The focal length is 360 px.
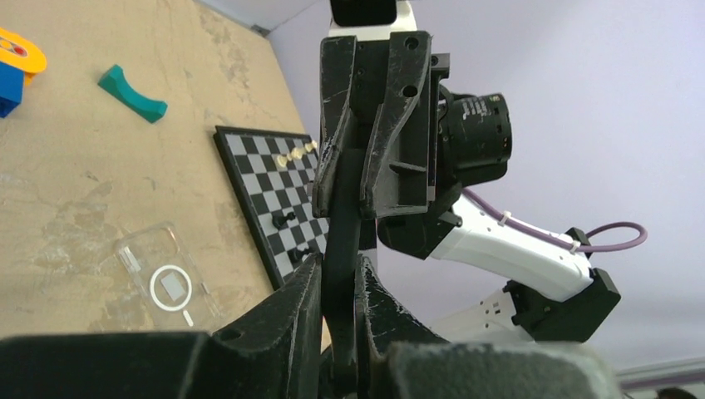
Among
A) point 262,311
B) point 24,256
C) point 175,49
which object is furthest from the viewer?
point 175,49

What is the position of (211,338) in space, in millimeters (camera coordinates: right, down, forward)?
(-17, 15, 40)

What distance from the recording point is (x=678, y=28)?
646mm

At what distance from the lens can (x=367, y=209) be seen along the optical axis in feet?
0.485

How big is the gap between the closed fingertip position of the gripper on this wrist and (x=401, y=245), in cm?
18.9

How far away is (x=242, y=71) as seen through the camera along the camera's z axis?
29.13 inches

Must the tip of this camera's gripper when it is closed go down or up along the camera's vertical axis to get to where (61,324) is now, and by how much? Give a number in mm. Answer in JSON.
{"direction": "down", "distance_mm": 85}

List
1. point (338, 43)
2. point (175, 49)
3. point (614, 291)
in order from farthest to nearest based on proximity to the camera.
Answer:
point (175, 49) > point (614, 291) > point (338, 43)

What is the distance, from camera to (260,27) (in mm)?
904

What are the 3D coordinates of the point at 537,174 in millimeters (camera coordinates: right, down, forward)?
(376, -58, 745)

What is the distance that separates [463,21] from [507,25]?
91 mm

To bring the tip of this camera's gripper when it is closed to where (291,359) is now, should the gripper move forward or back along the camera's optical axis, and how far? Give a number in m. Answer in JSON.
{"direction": "back", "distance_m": 0.078}

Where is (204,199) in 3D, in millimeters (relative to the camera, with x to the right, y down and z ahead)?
(-224, -4, 521)

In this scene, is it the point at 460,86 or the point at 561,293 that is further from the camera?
the point at 460,86

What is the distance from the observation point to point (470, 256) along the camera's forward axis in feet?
1.187

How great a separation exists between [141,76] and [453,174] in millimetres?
461

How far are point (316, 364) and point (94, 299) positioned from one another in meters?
0.344

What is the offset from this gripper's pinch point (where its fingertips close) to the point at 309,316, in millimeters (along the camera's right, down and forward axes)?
(-5, 6, -54)

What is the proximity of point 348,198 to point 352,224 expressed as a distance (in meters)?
0.013

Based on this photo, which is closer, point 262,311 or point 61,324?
point 262,311

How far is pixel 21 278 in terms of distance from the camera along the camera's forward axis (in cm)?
30.3

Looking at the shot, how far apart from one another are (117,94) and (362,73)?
1.296 ft

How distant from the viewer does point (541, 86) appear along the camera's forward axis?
2.388ft

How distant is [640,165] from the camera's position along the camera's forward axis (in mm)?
682

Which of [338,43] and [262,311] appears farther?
[338,43]

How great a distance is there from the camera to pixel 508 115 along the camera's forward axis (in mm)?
270

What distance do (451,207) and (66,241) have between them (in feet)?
1.229
